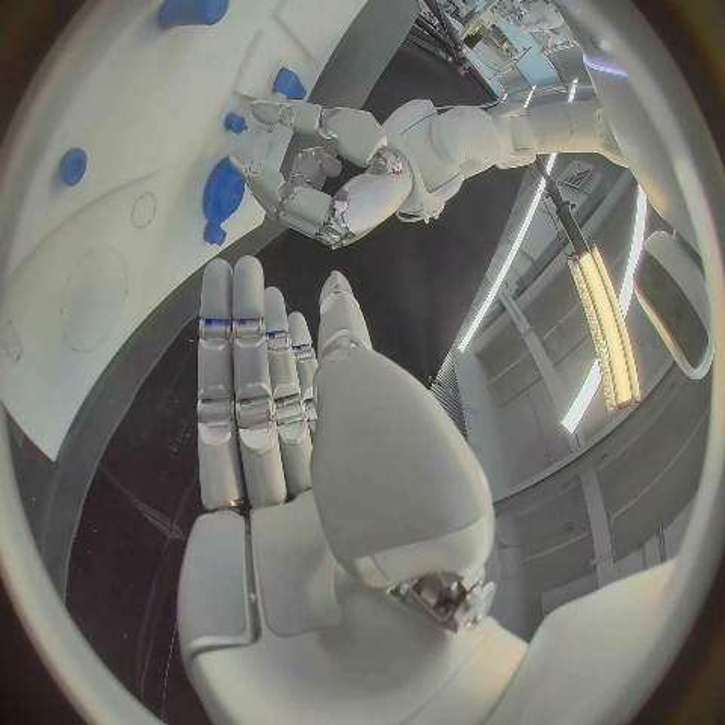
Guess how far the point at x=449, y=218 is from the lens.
104.1 cm

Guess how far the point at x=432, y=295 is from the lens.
121.5 cm

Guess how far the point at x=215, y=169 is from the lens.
13.5 cm

